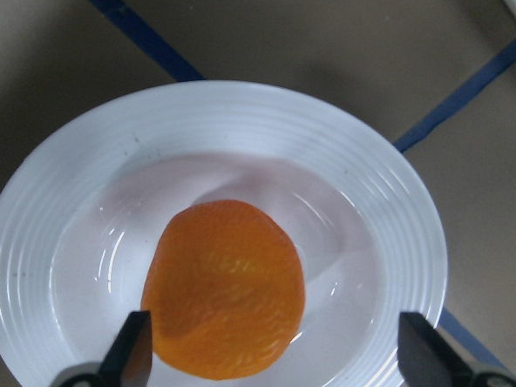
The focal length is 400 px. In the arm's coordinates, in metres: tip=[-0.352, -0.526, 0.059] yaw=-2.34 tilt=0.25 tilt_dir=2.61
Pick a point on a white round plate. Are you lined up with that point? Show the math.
White round plate: pixel (81, 216)
Spot straight below the gripper: (270, 324)
Error right in the picture ~ -0.081 m
Error up in the picture ~ 0.033 m
Picture right, in the arm's axes = (cos(yaw), sin(yaw)) = (cos(-2.34), sin(-2.34)) = (-0.696, -0.718)
Picture up, in the arm's axes = (-sin(yaw), cos(yaw)) = (0.718, -0.696)
Move = error right * picture right + error up * picture up = -0.081 * (-0.696, -0.718) + 0.033 * (0.718, -0.696) = (0.080, 0.035) m
Target = tip + move = (-0.352, -0.526) + (0.080, 0.035) = (-0.272, -0.491) m
Distance to move = sqrt(0.080**2 + 0.035**2) = 0.087 m
Lined up (within 0.02 m)? 0.087 >= 0.02, so no
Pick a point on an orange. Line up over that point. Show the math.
Orange: pixel (224, 293)
Spot straight below the gripper: (270, 324)
Error right in the picture ~ -0.017 m
Error up in the picture ~ 0.021 m
Picture right, in the arm's axes = (cos(yaw), sin(yaw)) = (cos(-2.34), sin(-2.34)) = (-0.696, -0.718)
Picture up, in the arm's axes = (-sin(yaw), cos(yaw)) = (0.718, -0.696)
Move = error right * picture right + error up * picture up = -0.017 * (-0.696, -0.718) + 0.021 * (0.718, -0.696) = (0.027, -0.002) m
Target = tip + move = (-0.352, -0.526) + (0.027, -0.002) = (-0.325, -0.528) m
Distance to move = sqrt(0.027**2 + (-0.002)**2) = 0.027 m
Lined up before moving (within 0.02 m)? 0.027 >= 0.02, so no
